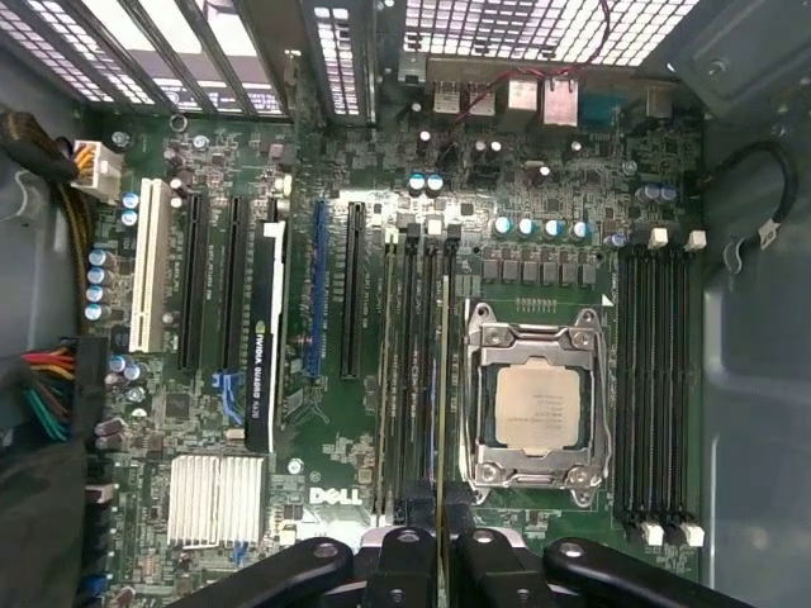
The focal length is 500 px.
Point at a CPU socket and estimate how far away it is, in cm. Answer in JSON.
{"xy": [534, 408], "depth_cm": 25.3}
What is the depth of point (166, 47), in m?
0.20
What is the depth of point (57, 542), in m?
0.21
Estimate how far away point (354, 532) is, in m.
0.25
